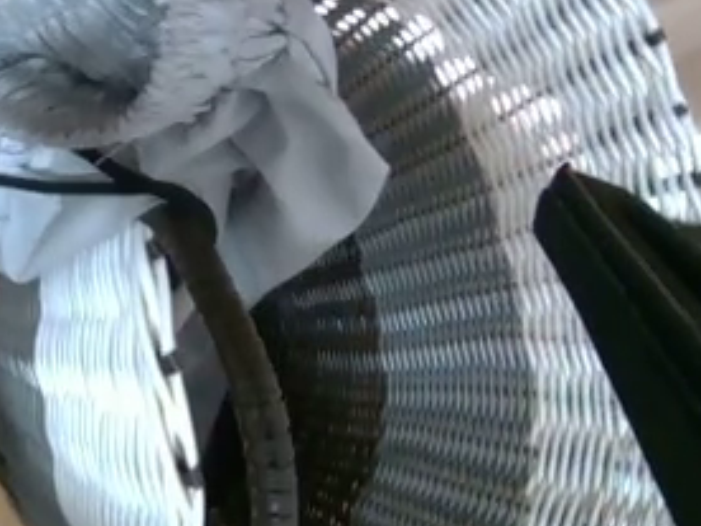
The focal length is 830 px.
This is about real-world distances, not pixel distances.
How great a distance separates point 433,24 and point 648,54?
0.421 feet

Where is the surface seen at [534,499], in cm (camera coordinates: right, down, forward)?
(10.9, 14.4, 54.0)

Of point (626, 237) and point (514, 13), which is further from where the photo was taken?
point (514, 13)

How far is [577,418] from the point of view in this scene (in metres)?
0.525

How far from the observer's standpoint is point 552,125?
1.650ft

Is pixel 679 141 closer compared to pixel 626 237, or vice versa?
pixel 626 237

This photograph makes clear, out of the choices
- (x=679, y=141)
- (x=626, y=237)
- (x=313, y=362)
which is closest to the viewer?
(x=626, y=237)

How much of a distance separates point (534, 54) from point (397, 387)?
275 millimetres

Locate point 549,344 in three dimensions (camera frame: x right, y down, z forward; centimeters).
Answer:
(11.8, 4.9, 53.7)

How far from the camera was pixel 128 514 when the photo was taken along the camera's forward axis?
30.9 cm

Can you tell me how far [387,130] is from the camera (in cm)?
58.1

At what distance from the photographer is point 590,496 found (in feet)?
1.665

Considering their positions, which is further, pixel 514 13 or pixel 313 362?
pixel 313 362

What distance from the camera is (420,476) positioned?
24.23 inches

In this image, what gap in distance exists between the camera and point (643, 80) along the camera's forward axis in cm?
45.1

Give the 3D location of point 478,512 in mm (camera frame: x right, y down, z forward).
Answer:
(80, 161, 566)

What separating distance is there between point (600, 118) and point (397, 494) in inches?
11.98

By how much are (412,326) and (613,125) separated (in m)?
0.219

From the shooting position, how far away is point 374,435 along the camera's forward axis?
0.666 metres

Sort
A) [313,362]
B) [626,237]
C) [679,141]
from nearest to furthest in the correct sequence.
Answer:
[626,237] < [679,141] < [313,362]

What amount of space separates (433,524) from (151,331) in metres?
0.370

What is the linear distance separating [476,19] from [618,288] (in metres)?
0.391

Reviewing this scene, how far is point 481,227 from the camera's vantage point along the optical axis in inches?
22.19
